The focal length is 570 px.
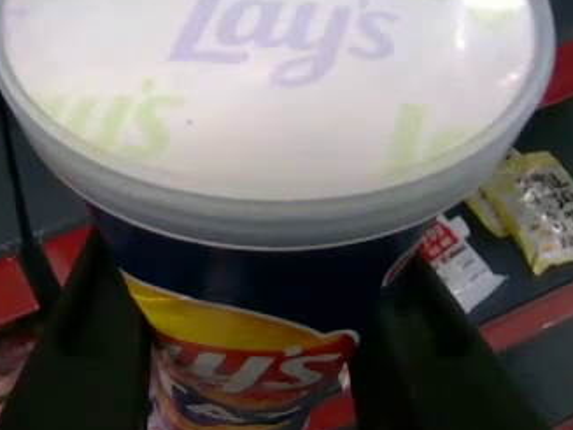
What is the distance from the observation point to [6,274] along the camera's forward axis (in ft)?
1.123

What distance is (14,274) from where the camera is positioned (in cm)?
34.5

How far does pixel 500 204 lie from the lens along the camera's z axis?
33.96 inches

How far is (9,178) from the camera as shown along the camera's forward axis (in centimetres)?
39.6

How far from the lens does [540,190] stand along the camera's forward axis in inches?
34.77

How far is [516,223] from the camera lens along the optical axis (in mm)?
838

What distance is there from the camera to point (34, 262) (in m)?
0.353

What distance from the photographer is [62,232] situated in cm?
35.0
